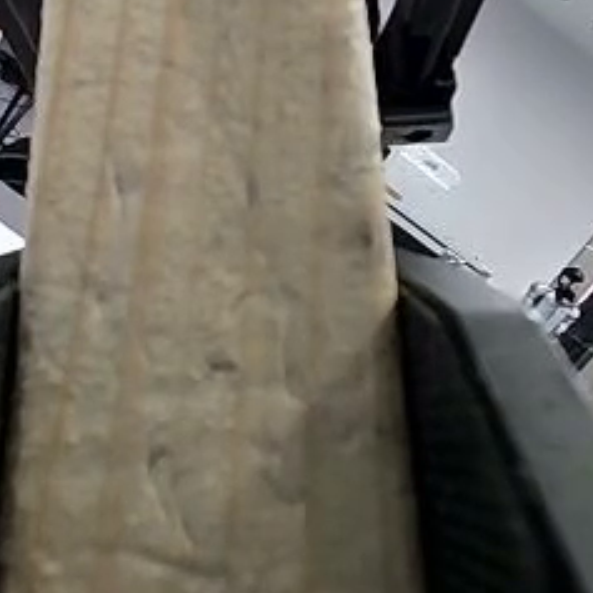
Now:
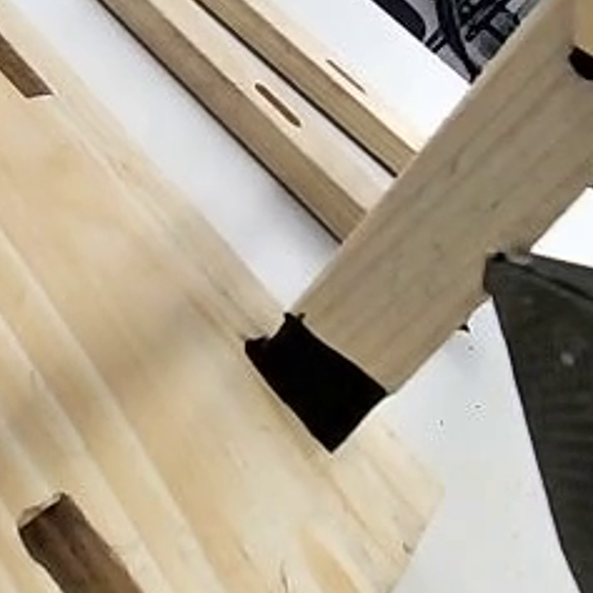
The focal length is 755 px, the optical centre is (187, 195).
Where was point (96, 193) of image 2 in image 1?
out of view
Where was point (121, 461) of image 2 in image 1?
out of view
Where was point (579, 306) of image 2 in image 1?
on the gripper
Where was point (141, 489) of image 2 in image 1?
out of view
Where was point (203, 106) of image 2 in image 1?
out of view
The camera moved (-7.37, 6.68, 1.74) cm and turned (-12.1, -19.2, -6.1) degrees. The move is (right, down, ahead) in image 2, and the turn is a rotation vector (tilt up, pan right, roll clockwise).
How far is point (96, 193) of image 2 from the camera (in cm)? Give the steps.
Match in image 1: out of view, so can't triangulate
Depth: about 22.7 cm
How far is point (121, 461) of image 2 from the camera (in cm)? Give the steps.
Match in image 1: out of view, so can't triangulate
Depth: about 16.5 cm
